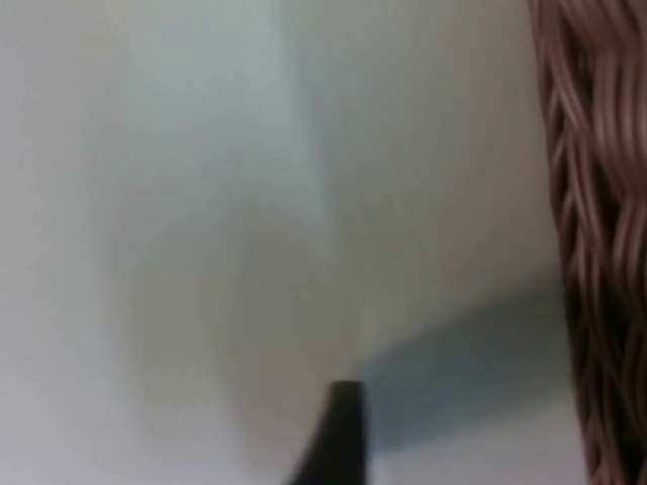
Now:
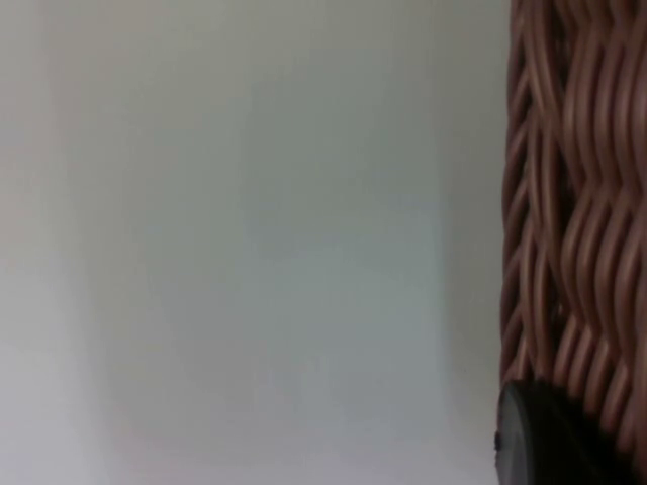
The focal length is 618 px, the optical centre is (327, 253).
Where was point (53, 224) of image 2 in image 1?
out of view
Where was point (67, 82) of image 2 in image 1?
out of view
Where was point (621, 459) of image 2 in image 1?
on the gripper
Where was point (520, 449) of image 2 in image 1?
on the gripper
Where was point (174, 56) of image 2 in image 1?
out of view
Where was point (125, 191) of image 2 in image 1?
out of view
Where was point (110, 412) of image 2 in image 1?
out of view
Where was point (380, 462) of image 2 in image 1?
out of view
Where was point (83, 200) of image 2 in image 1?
out of view
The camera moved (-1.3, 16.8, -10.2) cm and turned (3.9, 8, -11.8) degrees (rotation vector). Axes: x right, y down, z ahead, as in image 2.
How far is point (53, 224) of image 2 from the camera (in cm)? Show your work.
Match in image 1: out of view, so can't triangulate
Depth ≈ 20.5 cm
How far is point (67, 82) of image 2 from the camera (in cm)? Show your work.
Match in image 1: out of view, so can't triangulate
Depth ≈ 20.0 cm
